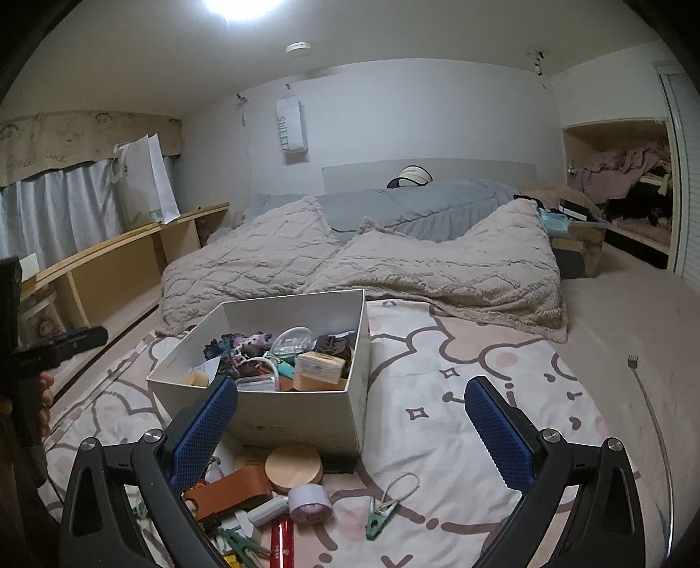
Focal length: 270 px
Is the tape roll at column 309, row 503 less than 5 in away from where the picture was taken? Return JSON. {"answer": false}
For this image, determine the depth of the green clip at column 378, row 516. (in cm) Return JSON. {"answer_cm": 20.8}
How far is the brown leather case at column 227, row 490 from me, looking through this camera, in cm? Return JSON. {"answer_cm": 22.3}
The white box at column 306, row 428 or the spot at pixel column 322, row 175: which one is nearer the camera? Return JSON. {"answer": "white box at column 306, row 428"}
